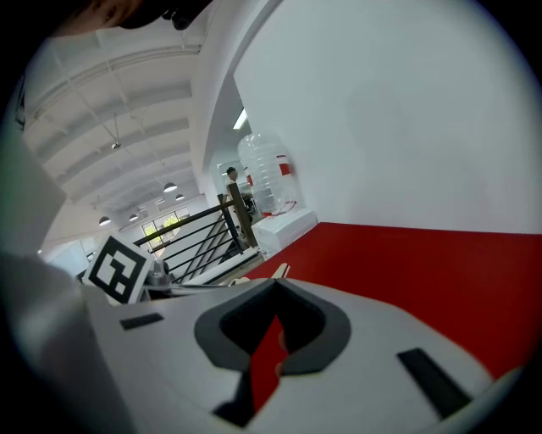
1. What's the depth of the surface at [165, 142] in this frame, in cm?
328.1
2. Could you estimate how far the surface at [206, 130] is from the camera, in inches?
69.6
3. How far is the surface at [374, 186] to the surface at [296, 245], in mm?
404
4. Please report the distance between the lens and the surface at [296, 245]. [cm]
56.2
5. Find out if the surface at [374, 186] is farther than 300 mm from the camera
yes
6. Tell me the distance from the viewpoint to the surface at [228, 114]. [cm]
147.9
